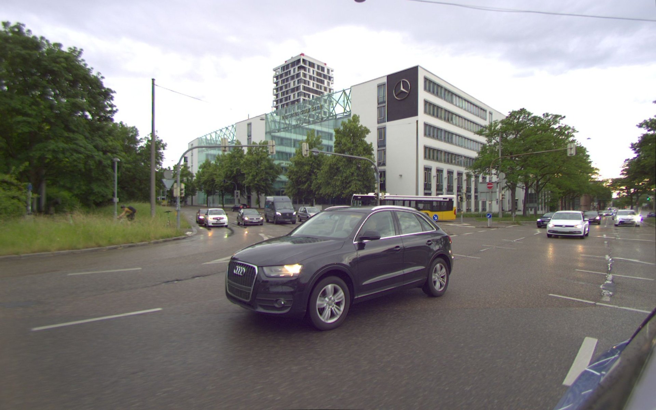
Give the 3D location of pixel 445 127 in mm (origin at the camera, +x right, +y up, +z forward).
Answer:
(21332, 12439, 59560)

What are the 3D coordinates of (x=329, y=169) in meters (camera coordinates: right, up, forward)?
(0.86, 4.49, 49.84)

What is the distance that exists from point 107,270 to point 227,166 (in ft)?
219

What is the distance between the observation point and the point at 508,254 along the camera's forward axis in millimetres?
11446

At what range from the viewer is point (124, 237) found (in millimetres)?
14704

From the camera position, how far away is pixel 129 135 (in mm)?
43783

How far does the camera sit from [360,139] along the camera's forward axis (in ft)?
164

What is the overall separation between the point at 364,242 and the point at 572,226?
1774 centimetres

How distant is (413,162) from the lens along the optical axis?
51685mm

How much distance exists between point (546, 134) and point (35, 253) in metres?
50.9

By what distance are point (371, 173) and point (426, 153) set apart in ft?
37.8

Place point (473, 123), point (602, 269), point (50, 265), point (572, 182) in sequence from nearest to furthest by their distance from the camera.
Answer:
1. point (602, 269)
2. point (50, 265)
3. point (572, 182)
4. point (473, 123)

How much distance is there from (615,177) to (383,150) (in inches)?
2395

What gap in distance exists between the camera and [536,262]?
31.5ft

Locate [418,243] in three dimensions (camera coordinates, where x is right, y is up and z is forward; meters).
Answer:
(1.55, -0.66, 5.53)

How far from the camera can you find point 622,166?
248 feet

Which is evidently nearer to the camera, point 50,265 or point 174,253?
point 50,265

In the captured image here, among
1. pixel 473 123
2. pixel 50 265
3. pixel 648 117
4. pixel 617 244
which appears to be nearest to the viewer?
pixel 50 265

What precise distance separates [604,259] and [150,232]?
17847mm

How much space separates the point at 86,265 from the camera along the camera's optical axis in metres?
9.40

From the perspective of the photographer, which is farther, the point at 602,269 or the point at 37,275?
the point at 602,269

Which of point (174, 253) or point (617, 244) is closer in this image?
point (174, 253)

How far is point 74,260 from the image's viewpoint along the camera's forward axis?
1044 centimetres
